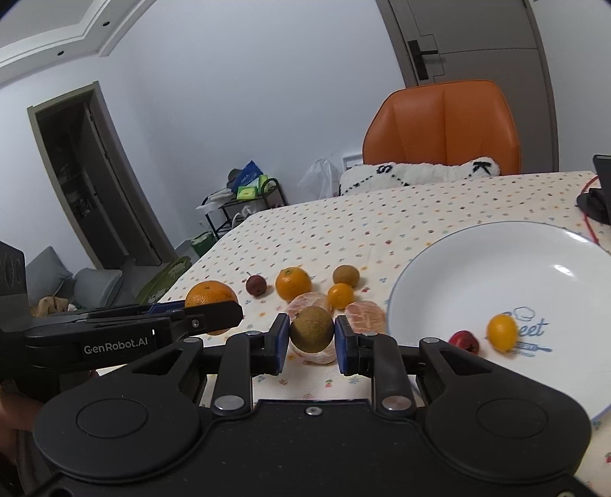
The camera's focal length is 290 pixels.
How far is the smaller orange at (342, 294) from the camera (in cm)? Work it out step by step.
Real span ≈ 2.5 cm
Endpoints: (329, 301), (352, 290)
Apparent span = √((352 − 329)² + (301 − 290)²) = 25 px
Distance from the camera = focal length × real span ÷ apparent span = 290 × 2.5 ÷ 25 = 29.0 cm
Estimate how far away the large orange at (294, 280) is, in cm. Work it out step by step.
Real span ≈ 3.8 cm
Endpoints: (276, 291), (307, 274)
Apparent span = √((307 − 276)² + (291 − 274)²) = 35 px
Distance from the camera = focal length × real span ÷ apparent span = 290 × 3.8 ÷ 35 = 31.5 cm
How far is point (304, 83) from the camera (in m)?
1.534
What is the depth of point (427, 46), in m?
1.152
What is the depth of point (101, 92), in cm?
180.1
